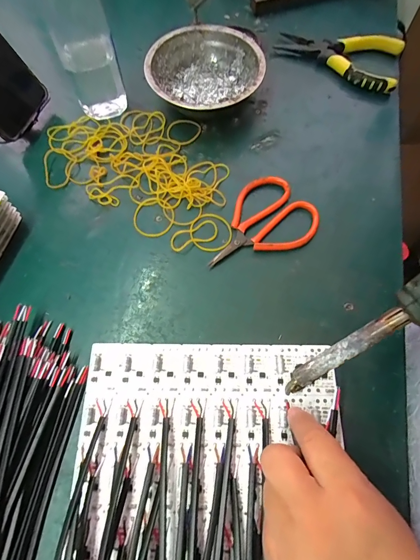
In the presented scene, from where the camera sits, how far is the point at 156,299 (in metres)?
0.283

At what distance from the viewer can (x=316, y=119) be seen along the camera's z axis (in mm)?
351

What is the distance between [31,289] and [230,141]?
25.7 cm

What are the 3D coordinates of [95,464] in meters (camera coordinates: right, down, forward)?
(-0.086, 0.139, 0.232)

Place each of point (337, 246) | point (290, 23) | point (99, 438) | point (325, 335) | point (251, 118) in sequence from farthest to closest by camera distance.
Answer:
point (290, 23)
point (251, 118)
point (337, 246)
point (325, 335)
point (99, 438)

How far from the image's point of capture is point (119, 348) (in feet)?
0.865

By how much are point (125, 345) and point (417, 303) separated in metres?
0.217

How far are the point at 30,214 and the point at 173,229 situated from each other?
0.487 ft

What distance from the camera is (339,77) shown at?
14.61 inches

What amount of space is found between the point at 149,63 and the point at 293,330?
1.038 ft

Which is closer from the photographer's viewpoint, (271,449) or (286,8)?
(271,449)

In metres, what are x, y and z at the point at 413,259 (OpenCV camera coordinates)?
(0.638, -0.065, 0.963)

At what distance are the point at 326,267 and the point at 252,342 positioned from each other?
103mm

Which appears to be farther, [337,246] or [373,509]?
[337,246]

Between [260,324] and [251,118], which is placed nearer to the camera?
[260,324]

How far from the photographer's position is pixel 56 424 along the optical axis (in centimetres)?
23.9

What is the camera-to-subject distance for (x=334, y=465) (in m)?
0.177

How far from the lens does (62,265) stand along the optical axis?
29.5 centimetres

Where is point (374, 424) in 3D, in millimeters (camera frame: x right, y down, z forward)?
(130, 114, 243)

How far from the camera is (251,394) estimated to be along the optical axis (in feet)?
0.822

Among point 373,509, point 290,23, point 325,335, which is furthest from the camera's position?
point 290,23

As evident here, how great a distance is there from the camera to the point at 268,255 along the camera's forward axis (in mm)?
297

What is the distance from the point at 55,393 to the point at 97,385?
32mm
